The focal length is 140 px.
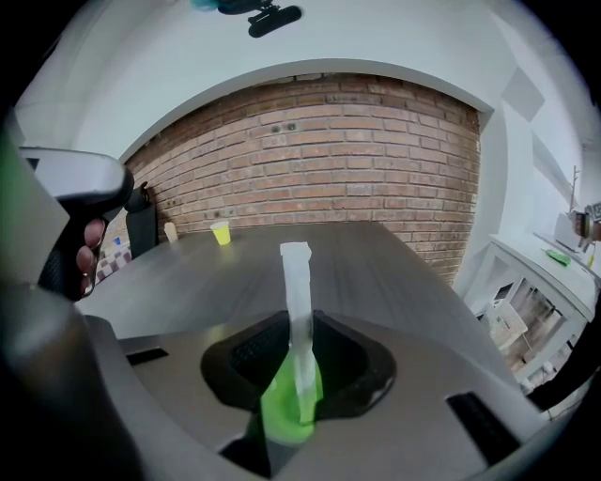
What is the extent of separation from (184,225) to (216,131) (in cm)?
60.1

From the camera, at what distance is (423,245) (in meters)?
0.63

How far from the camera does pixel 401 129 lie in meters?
0.45

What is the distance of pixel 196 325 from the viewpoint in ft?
0.64

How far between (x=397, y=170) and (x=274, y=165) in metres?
0.55

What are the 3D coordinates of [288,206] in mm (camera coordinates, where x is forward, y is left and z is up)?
(648, 53, 159)

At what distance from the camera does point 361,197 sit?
0.59 metres

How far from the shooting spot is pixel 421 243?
0.63 metres

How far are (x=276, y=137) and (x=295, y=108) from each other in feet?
0.50

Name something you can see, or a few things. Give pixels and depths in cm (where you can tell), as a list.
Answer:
- white straw [297, 281]: 10.0 cm
- green cup [287, 410]
- brick wall [319, 159]: 55.2 cm

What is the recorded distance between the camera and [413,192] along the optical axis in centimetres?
54.2

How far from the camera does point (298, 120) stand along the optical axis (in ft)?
1.63

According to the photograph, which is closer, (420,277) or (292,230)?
(420,277)

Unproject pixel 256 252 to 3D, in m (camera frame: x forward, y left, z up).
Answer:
(0.437, 0.137, -0.037)

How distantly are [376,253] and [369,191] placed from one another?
34.2cm

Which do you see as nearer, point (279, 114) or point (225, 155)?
point (279, 114)

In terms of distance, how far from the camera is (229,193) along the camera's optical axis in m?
0.66

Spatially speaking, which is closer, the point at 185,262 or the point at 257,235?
the point at 185,262
